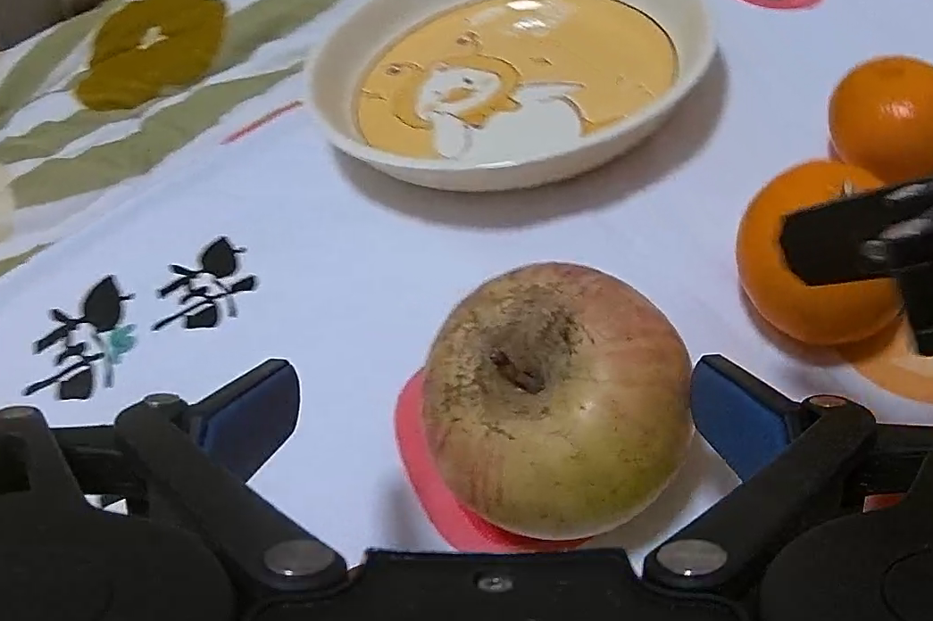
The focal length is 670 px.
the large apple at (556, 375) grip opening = 6.5 cm
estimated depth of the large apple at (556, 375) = 14.9 cm
